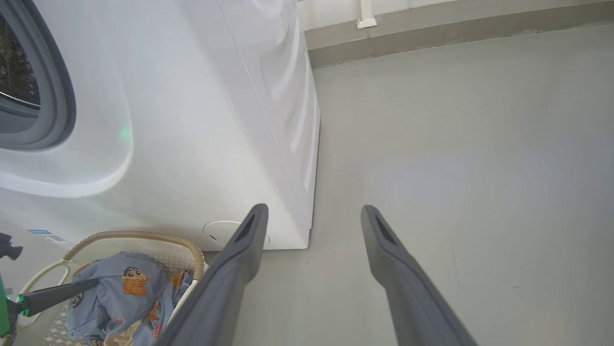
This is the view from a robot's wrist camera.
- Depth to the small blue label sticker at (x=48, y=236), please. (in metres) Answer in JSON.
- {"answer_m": 0.464}
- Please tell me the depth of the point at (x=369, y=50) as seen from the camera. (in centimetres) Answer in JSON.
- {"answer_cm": 83.5}
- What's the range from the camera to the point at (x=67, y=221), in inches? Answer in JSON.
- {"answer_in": 15.6}
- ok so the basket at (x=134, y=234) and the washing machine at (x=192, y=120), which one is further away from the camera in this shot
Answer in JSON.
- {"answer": "basket"}
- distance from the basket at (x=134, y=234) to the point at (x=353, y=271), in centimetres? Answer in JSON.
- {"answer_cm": 35.3}
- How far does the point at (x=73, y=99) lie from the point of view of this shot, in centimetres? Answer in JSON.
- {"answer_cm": 23.0}
